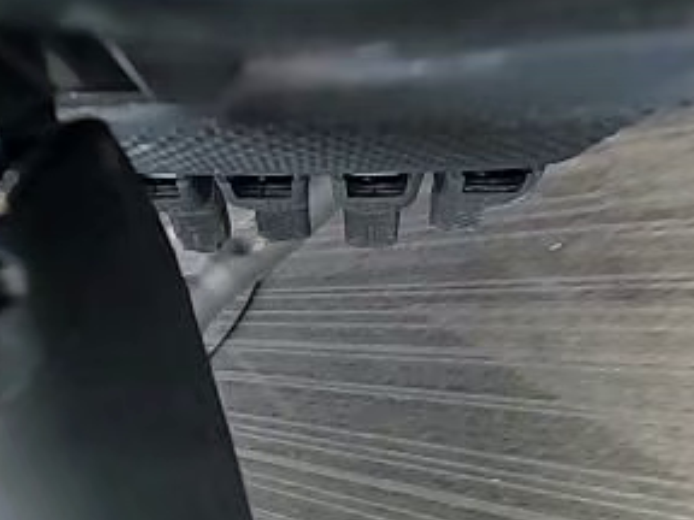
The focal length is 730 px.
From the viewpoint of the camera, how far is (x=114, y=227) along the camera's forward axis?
0.201 ft

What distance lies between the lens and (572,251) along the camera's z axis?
69.4cm

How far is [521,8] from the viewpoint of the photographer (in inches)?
2.30

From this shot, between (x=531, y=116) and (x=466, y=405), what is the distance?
727 millimetres

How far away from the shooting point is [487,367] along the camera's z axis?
756 mm

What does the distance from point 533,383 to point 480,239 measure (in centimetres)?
15.7

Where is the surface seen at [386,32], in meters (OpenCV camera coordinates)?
(0.003, -0.017, 0.058)

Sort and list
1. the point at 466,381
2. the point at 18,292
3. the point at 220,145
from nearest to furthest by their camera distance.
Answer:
the point at 18,292 < the point at 220,145 < the point at 466,381

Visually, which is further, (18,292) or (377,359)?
(377,359)

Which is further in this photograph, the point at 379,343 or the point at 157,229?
the point at 379,343

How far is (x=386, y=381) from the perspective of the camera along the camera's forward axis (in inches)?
33.49

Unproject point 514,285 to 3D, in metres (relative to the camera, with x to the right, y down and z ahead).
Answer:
(0.165, 0.027, 0.735)

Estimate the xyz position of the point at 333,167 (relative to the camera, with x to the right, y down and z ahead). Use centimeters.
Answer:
(-0.2, -1.0, 8.5)

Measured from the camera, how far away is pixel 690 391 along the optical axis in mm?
616

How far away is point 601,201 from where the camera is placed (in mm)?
677

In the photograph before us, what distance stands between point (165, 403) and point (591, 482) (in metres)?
0.69

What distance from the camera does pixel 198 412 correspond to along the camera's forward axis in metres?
0.07

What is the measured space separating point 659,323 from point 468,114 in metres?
0.62

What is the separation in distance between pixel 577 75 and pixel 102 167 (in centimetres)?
4.1

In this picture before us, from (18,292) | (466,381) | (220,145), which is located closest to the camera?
(18,292)

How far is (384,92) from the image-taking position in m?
0.07

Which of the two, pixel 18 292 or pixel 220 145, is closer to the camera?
pixel 18 292

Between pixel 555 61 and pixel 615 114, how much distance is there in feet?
0.07
